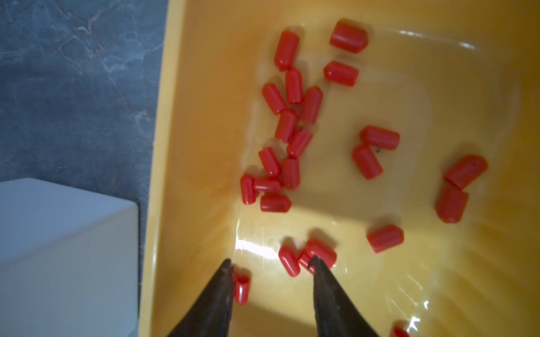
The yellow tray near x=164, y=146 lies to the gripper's left.
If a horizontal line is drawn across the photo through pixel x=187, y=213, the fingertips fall below it.
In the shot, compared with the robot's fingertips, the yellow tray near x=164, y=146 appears higher.
